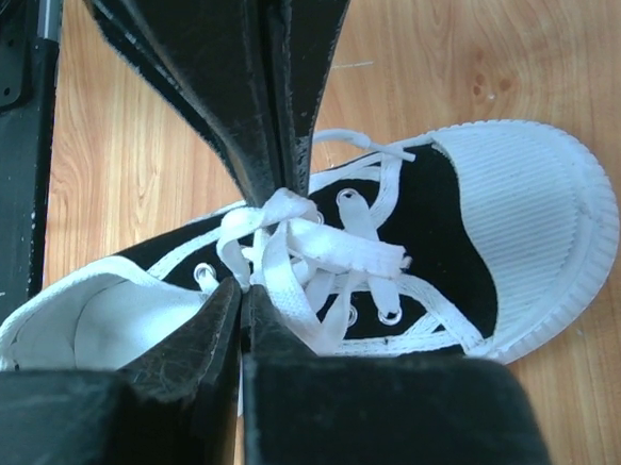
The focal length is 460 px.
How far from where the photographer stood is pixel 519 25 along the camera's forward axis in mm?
215

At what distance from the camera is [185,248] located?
166mm

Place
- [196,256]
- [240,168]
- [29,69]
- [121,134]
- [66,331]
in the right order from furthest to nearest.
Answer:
[29,69] → [121,134] → [66,331] → [196,256] → [240,168]

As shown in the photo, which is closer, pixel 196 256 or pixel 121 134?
pixel 196 256

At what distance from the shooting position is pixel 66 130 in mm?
299

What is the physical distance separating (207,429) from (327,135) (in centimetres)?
18.7

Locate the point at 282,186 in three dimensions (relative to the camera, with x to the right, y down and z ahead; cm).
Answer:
(-0.8, -1.2, 12.2)

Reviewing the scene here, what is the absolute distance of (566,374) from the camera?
187 mm

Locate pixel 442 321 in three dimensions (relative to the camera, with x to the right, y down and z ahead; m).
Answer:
(0.045, 0.031, 0.163)

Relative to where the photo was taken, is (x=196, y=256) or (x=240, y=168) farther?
(x=196, y=256)

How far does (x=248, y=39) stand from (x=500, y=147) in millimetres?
118

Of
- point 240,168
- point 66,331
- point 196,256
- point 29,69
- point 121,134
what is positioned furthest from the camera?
point 29,69

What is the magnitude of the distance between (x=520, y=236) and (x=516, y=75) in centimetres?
8.8

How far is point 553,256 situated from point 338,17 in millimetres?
114

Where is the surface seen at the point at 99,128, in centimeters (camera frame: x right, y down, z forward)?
(-14.0, -6.9, 28.9)

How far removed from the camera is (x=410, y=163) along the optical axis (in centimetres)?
17.7

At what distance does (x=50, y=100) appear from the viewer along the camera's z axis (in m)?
0.314

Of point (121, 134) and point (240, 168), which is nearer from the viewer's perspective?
point (240, 168)

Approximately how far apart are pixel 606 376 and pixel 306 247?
13.6 cm

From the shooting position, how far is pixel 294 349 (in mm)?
89

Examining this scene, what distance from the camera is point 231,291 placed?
0.134 metres

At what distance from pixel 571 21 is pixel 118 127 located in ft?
0.813

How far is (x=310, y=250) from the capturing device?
0.405 ft
